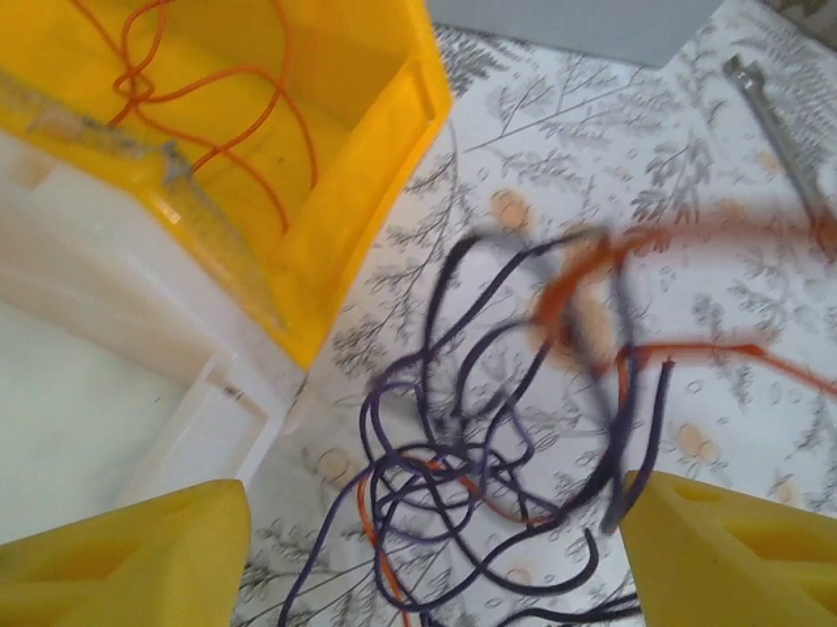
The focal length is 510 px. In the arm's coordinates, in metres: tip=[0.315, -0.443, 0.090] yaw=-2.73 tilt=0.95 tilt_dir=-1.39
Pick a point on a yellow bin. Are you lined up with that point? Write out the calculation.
Yellow bin: pixel (378, 170)
Where the gripper would land if lowered vertically: (363, 527)
Gap right in the image ≈ -0.007 m, after correcting for the viewing angle (in raw pixels, the point is right of the landing spot)
Gap up in the image ≈ 0.100 m
Image right, in the arm's axes = (cos(yaw), sin(yaw)) = (cos(-2.73), sin(-2.73)) = (-0.916, -0.400)
Image up, in the arm's axes = (-sin(yaw), cos(yaw)) = (0.400, -0.916)
Move = gap right · image right + gap up · image up = -0.007 · (-0.916, -0.400) + 0.100 · (0.400, -0.916) = (0.046, -0.089) m
Target = tip + move = (0.315, -0.443) + (0.046, -0.089) = (0.361, -0.532) m
Distance to move = √(0.046² + (-0.089)²) = 0.100 m
Lined up (within 0.02 m)? 0.100 ≥ 0.02, so no
